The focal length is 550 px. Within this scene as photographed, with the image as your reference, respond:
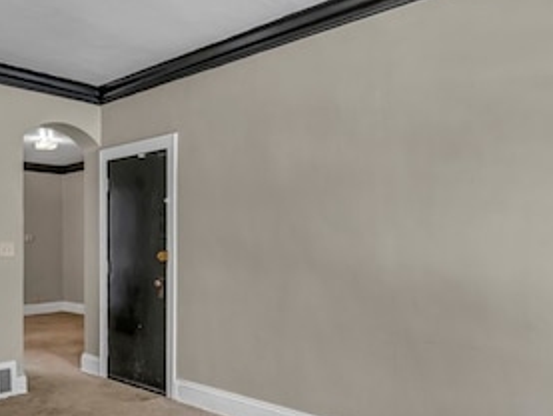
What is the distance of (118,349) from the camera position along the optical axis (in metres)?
4.52

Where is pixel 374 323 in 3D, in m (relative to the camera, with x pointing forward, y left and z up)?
(3.15, -0.52, -0.65)

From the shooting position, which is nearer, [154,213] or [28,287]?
[154,213]

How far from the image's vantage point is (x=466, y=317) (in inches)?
112

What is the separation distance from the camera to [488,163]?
285 cm

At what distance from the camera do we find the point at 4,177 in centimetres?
403

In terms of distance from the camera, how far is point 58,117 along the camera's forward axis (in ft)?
14.5

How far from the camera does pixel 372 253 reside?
10.4 ft

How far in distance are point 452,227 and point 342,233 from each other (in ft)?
2.05

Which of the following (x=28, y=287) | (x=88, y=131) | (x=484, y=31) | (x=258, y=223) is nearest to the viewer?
(x=484, y=31)

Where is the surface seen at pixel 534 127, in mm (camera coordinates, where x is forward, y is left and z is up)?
(2735, -1124, 351)

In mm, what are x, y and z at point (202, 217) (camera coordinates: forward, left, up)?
(3982, 562, -73)

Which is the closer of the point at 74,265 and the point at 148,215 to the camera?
the point at 148,215

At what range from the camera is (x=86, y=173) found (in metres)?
4.93

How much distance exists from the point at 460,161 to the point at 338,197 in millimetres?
701

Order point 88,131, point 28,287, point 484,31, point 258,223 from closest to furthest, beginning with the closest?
point 484,31
point 258,223
point 88,131
point 28,287

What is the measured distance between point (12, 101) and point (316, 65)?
2.40 m

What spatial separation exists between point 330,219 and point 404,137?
620mm

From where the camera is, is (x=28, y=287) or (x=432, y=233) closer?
(x=432, y=233)

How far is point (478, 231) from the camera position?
2.85 metres

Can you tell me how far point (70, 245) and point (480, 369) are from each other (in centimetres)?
754

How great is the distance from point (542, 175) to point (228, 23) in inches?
78.5

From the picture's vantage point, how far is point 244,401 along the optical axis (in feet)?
12.0
